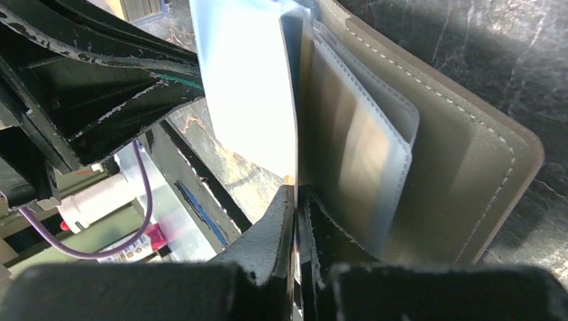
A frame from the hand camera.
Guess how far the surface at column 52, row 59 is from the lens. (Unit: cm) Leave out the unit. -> 14.0
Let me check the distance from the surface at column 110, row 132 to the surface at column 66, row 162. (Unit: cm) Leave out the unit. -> 2.3
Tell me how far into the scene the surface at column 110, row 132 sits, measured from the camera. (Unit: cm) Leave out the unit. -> 18.7
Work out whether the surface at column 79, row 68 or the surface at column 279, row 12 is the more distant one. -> surface at column 79, row 68
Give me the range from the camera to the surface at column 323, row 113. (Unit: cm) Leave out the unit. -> 13.6
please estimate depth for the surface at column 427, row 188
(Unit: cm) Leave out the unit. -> 11.3
